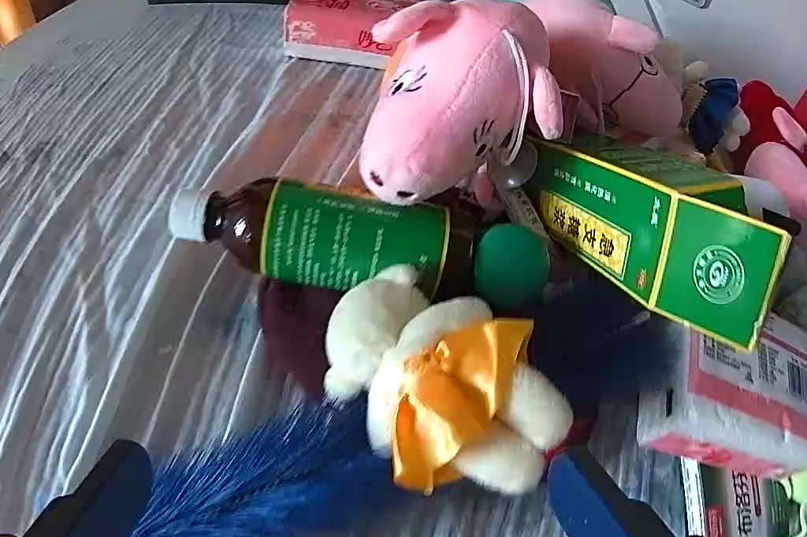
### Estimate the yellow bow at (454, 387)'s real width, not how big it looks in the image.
about 3.5 centimeters

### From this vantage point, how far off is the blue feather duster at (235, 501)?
about 17.5 centimeters

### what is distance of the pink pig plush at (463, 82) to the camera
about 18.1 centimeters

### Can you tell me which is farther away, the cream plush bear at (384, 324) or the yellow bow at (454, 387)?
the cream plush bear

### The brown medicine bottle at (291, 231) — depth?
about 21.6 centimeters

